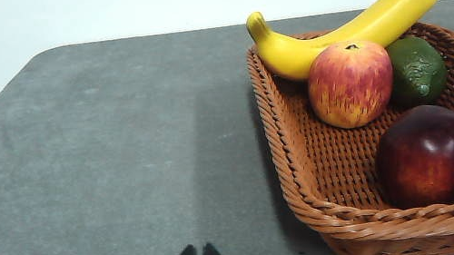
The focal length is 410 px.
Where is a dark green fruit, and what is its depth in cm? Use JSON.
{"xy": [417, 69], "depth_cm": 35.1}
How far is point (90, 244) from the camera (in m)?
0.299
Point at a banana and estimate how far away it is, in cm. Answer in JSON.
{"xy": [348, 25], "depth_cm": 39.8}
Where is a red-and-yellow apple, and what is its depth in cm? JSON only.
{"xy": [350, 83], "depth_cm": 33.3}
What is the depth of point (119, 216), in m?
0.322
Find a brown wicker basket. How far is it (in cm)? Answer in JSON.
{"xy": [330, 211], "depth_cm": 20.7}
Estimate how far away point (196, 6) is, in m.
0.677
